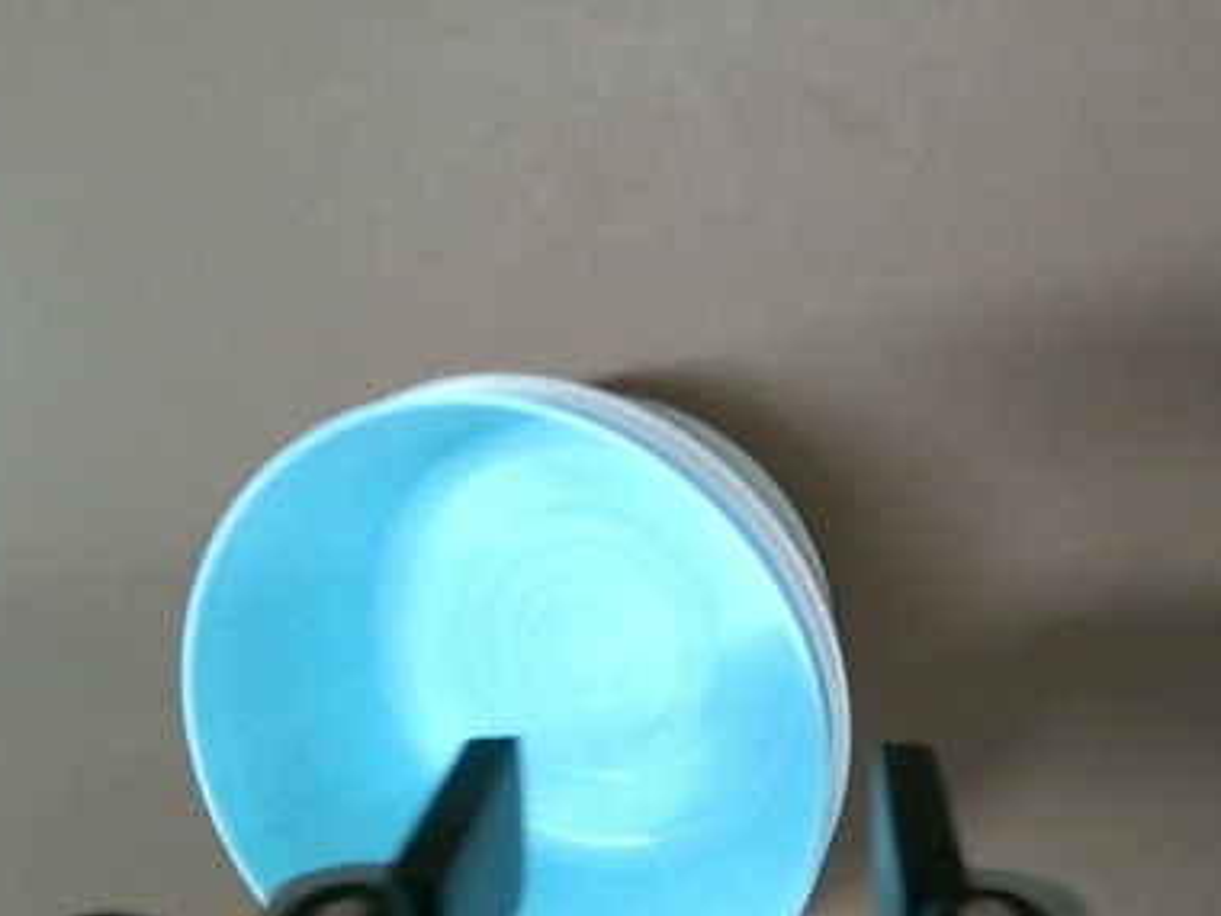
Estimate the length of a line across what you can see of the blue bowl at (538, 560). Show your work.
Actual span ≈ 11.6 cm
Edges: (241, 491), (807, 888)
Span in pixels = √((807 − 241)² + (888 − 491)²) = 691 px
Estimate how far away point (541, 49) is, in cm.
25.4
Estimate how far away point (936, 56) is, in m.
0.237
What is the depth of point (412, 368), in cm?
26.9
